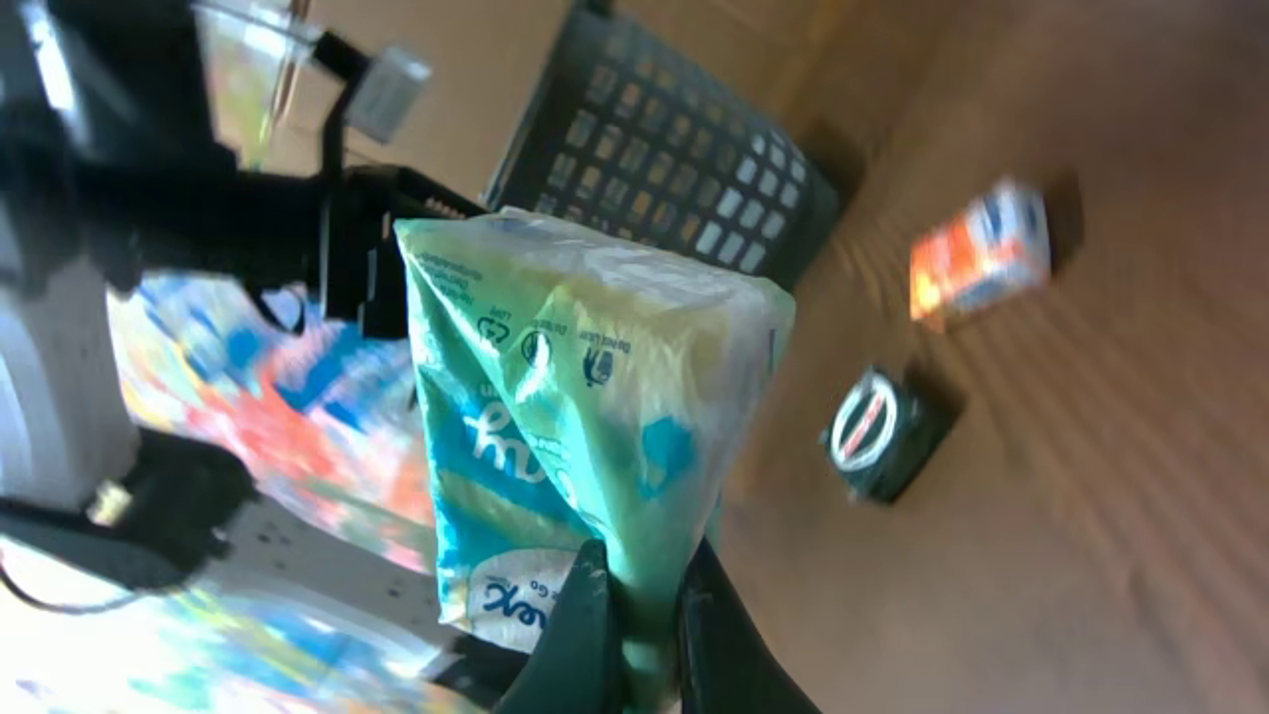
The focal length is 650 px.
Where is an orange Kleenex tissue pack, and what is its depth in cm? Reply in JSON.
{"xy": [980, 258], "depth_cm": 33.5}
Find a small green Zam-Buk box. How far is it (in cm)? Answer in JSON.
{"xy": [887, 429], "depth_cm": 35.8}
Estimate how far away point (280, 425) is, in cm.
111.4
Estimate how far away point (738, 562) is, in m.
0.49
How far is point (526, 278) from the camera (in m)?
0.09
